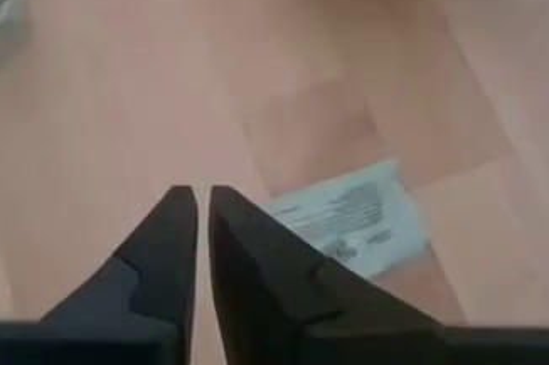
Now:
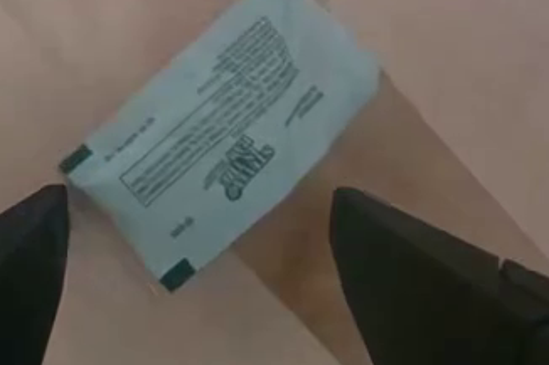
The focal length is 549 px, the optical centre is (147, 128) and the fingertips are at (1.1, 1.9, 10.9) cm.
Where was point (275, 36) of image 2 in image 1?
[376, 193]
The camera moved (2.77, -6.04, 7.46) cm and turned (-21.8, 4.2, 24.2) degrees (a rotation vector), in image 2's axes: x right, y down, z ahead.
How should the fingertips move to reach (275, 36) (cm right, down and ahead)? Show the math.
Match in image 1: (376, 193)
Lens distortion: small
Without the rotation = (376, 193) rotated by (21.8, -4.2, -24.2) degrees = (305, -109)
Parallax in y = -109 - 36 = -145 px
Pixels from centre = -109 - 128 = -237 px
Depth = (focal length * move down - pixels from centre * move ahead) / parallax = (549 * (-6.04) - (-237) * 7.46) / (-145) = (-3315.96 - (-1768.02)) / (-145) = -1547.94 / (-145) = 10.7 cm
Right of the camera = (x - centre x) * depth / focal length = (275 - 147) * 10.7 / 549 = 2.5 cm
Down from the camera = (y - centre y) * depth / focal length = (36 - 128) * 10.7 / 549 = -1.8 cm
Offset = (right, down, depth) - fingertips = (2.5, -1.8, 10.7) - (1.1, 1.9, 10.9) = (1.4, -3.7, -0.2) cm
Would closing now pinch that exact spot? no
